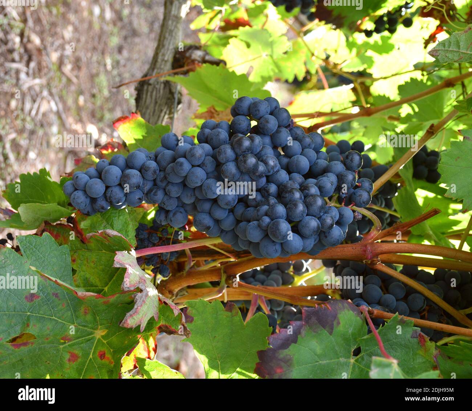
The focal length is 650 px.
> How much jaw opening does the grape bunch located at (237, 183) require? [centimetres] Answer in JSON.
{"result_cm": 10}
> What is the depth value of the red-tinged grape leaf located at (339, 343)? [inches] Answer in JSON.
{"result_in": 16}
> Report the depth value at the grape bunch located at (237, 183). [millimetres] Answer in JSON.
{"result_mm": 427}
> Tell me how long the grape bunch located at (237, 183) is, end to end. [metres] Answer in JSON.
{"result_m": 0.20}
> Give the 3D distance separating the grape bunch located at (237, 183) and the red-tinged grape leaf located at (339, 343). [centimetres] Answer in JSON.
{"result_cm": 12}
